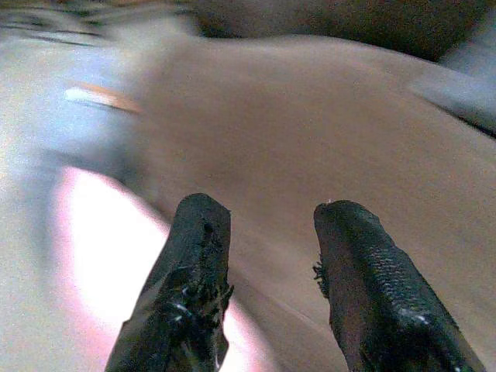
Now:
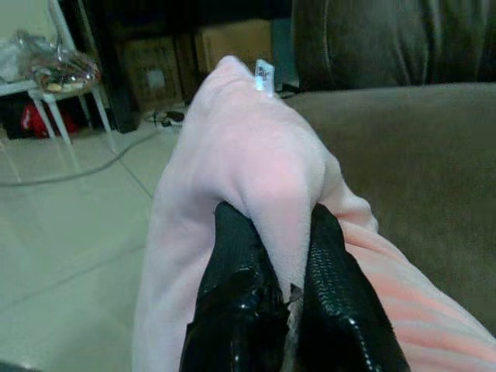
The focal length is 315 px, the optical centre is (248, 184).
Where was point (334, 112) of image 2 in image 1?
[201, 79]
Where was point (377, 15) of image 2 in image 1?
out of view
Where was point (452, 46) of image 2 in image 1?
out of view
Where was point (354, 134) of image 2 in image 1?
[216, 111]
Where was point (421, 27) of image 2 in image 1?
out of view
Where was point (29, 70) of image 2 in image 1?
out of view
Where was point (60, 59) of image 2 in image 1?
out of view
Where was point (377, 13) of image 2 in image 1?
out of view
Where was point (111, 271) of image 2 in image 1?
out of view
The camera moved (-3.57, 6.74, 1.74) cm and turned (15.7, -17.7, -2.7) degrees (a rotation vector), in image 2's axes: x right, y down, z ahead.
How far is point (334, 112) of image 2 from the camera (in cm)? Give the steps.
Same point in image 1: (201, 79)
Lens distortion: small
With the camera's turn undone = (201, 79) rotated by (-15.7, 17.7, 2.7) degrees = (302, 170)
Disparity in y = 170 - 112 = 58 px
Pixels from centre = 170 - 184 = -14 px
Depth = (focal length * move down - pixels from centre * move ahead) / disparity = (315 * 6.74 - (-14) * 1.74) / 58 = (2123.1 - (-24.36)) / 58 = 2147.46 / 58 = 37.0 cm
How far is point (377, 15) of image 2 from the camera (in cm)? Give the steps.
Same point in image 1: out of view, so can't triangulate
Depth ≈ 49.7 cm
